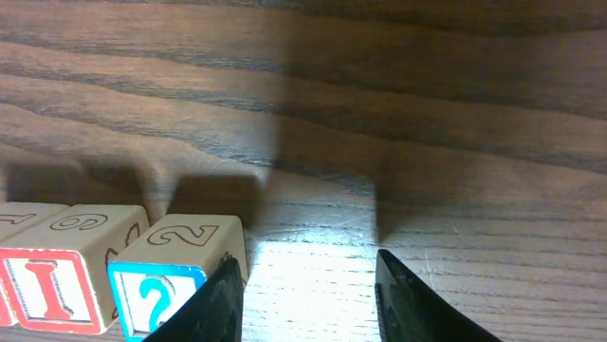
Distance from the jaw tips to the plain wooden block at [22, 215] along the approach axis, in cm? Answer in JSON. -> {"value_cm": 1.9}
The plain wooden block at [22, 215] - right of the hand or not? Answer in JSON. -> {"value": false}
